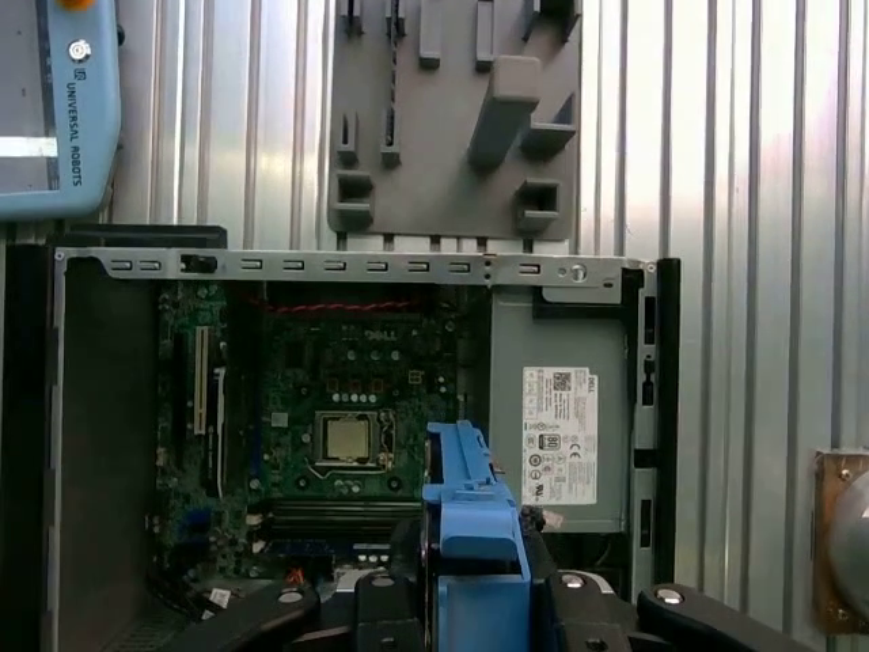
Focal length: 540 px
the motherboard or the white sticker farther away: The motherboard.
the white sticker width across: 4.3 cm.
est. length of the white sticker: 7.8 cm.
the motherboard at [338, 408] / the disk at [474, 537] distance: 32.3 cm.
